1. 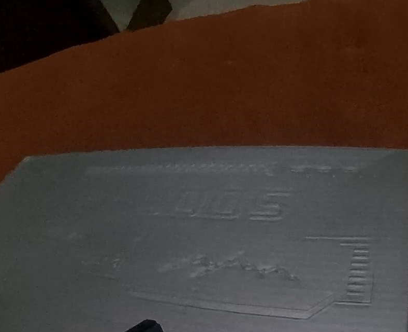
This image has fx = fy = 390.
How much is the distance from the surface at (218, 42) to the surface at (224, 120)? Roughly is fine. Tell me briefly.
The distance is about 18 cm.

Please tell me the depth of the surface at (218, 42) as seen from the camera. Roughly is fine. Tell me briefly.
Its depth is about 58 cm.

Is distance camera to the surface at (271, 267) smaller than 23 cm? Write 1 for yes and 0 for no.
1

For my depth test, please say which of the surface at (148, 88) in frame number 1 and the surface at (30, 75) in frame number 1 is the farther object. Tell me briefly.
It's the surface at (30, 75) in frame number 1.

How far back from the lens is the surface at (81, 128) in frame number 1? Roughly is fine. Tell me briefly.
Roughly 60 cm.

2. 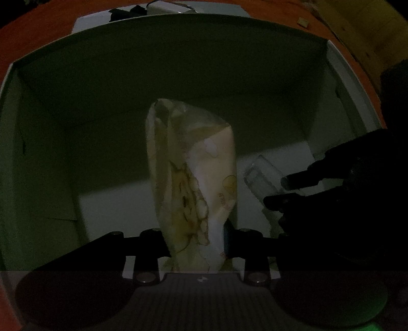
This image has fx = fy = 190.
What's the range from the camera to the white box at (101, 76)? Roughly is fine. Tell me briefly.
15 cm.

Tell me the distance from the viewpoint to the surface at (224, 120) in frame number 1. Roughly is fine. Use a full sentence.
The camera is 47 cm from the surface at (224, 120) in frame number 1.

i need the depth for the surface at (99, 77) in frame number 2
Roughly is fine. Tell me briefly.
It's roughly 15 cm from the lens.

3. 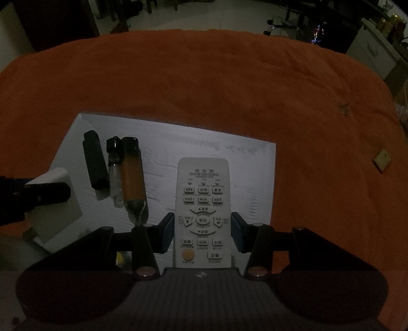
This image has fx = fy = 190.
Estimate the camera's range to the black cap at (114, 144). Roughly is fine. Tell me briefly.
The black cap at (114, 144) sits about 24 cm away.

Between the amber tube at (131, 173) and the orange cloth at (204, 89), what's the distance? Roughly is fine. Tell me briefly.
I get 24 cm.

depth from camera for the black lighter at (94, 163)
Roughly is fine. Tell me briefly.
It's 24 cm away.

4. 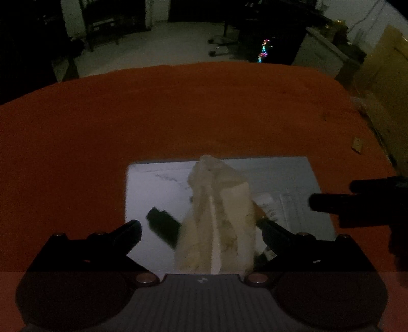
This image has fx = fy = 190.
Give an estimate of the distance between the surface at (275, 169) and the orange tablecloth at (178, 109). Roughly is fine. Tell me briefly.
Looks like 28 cm.

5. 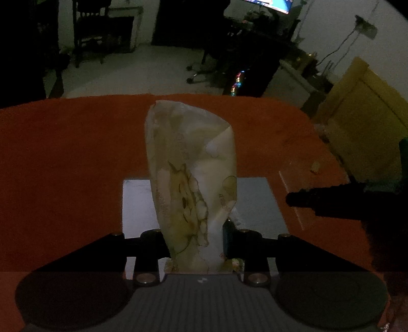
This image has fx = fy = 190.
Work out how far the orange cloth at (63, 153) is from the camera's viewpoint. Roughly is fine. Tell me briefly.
Approximately 44 cm.

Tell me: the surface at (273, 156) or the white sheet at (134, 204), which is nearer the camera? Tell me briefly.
I'd say the white sheet at (134, 204).

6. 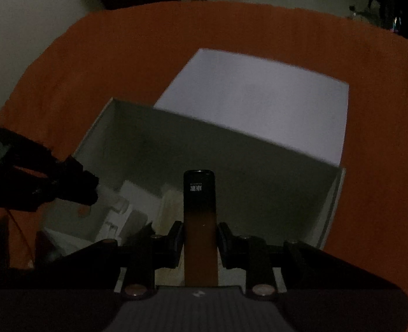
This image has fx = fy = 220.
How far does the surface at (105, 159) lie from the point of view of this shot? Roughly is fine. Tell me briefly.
Somewhere near 38 cm.

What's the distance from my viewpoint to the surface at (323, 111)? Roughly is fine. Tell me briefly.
Close to 35 cm.

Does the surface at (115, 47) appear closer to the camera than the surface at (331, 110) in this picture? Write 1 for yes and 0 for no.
0

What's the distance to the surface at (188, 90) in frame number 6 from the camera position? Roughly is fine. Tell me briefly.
Around 44 cm.

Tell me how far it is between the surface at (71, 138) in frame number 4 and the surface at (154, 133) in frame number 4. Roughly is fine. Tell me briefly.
About 23 cm apart.

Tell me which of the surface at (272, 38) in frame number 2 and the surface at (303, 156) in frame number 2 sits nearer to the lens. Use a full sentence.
The surface at (272, 38) in frame number 2 is the nearer one.

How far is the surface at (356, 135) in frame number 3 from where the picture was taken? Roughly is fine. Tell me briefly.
I'd say 34 cm.

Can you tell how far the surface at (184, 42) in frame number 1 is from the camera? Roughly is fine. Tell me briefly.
The depth is 62 cm.

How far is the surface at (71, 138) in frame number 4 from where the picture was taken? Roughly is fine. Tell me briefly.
Its depth is about 40 cm.

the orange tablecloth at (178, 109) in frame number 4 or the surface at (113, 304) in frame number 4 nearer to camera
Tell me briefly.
The surface at (113, 304) in frame number 4 is nearer.

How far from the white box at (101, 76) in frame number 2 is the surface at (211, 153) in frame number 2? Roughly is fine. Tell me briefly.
I'd say 14 cm.

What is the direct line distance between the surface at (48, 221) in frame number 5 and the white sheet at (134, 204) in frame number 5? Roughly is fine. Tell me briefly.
I'd say 22 cm.

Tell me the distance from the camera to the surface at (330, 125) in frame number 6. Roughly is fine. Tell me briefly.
I'd say 33 cm.

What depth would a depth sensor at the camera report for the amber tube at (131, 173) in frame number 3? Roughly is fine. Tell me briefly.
Maybe 23 cm.

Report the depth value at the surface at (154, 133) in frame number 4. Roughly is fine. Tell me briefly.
Somewhere near 43 cm.

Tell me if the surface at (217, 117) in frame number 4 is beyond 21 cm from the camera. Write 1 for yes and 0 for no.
1

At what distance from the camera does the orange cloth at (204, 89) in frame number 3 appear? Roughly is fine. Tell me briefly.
Depth: 37 cm.

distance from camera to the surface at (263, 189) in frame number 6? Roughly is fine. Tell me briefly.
The depth is 34 cm.

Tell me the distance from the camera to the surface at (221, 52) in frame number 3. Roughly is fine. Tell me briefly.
42 cm from the camera.

